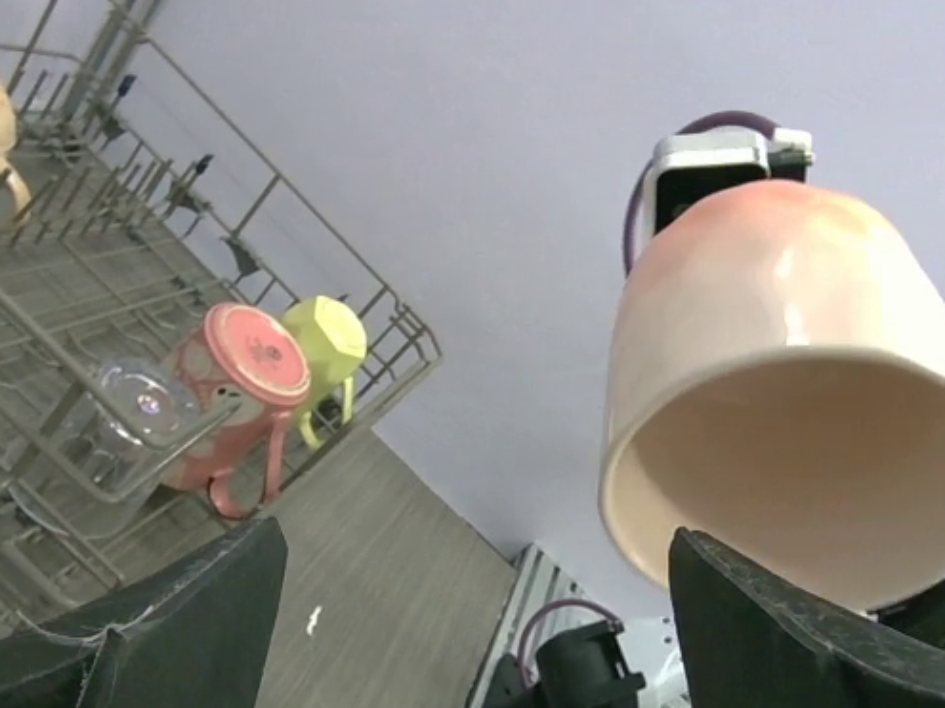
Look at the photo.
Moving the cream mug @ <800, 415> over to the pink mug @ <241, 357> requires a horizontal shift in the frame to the left.
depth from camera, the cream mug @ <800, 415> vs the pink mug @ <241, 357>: closer
